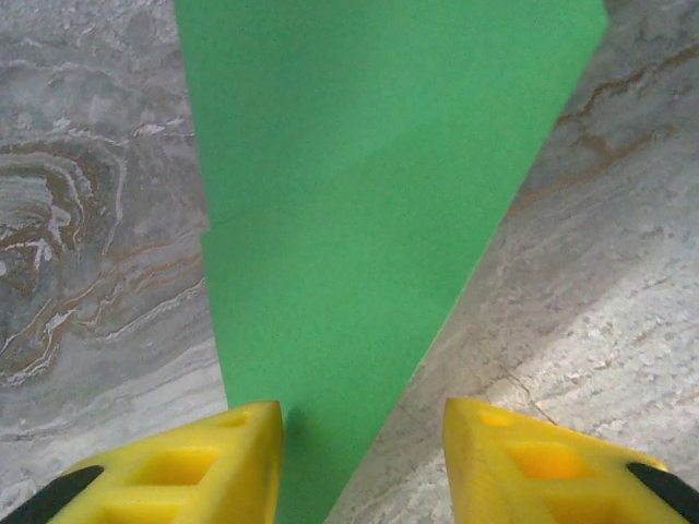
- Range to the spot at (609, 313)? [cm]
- 10.4cm.
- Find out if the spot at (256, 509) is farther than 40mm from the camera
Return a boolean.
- True
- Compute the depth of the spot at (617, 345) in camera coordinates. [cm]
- 10.3cm.
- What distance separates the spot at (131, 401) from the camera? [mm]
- 124mm.
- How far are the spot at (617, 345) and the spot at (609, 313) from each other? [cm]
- 0.8cm.
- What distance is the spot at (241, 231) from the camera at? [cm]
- 12.1cm.
